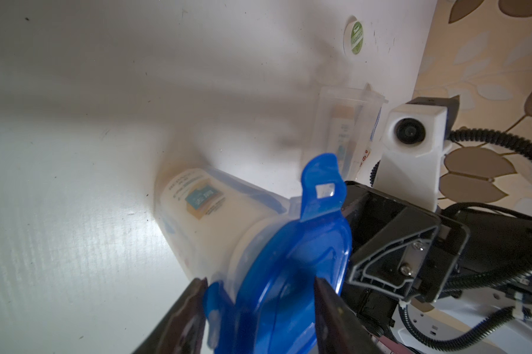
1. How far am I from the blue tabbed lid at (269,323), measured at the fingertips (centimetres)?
1.5 centimetres away.
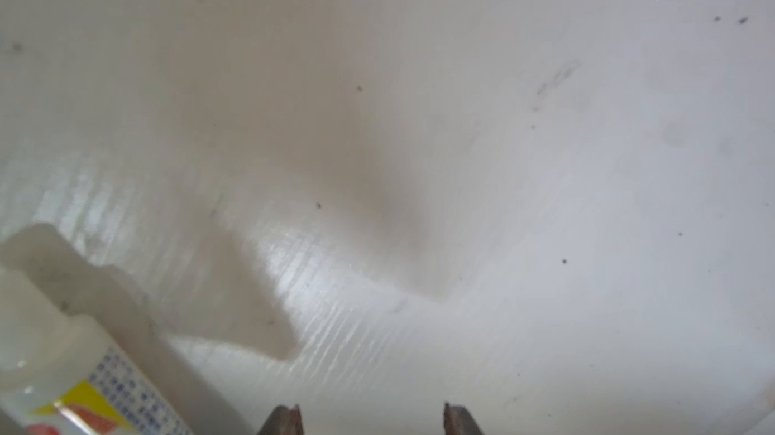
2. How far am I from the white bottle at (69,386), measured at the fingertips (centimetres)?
6.5 centimetres away.
